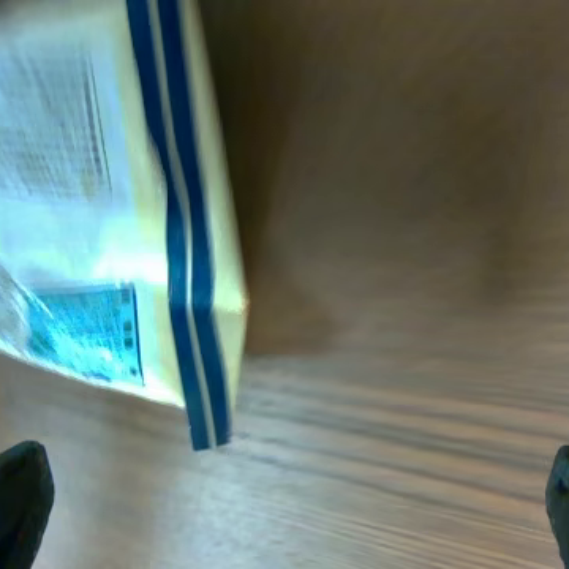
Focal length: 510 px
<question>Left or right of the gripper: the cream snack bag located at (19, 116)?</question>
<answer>Left</answer>
